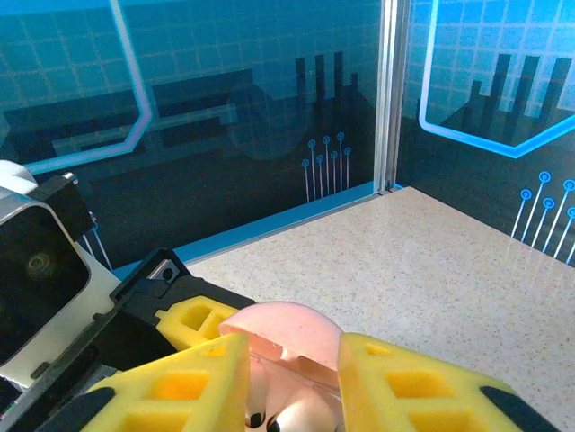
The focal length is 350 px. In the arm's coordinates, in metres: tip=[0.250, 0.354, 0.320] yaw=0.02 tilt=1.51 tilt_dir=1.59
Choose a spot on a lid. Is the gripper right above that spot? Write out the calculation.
Lid: pixel (286, 326)
Going straight down, the gripper lands at: (295, 369)
Gap right in the picture ≈ -0.002 m
Gap up in the picture ≈ 0.009 m
Picture right, in the arm's axes = (cos(yaw), sin(yaw)) = (cos(0.02), sin(0.02)) = (1.000, 0.020)
Picture up, in the arm's axes = (-sin(yaw), cos(yaw)) = (-0.020, 1.000)
Move = gap right × picture right + gap up × picture up = -0.002 × (1.000, 0.020) + 0.009 × (-0.020, 1.000) = (-0.002, 0.009) m
Goal = tip + move = (0.250, 0.354) + (-0.002, 0.009) = (0.248, 0.363) m
Length of the move = √((-0.002)² + 0.009²) = 0.009 m
Lined up (within 0.02 m)? 0.009 < 0.02, so yes
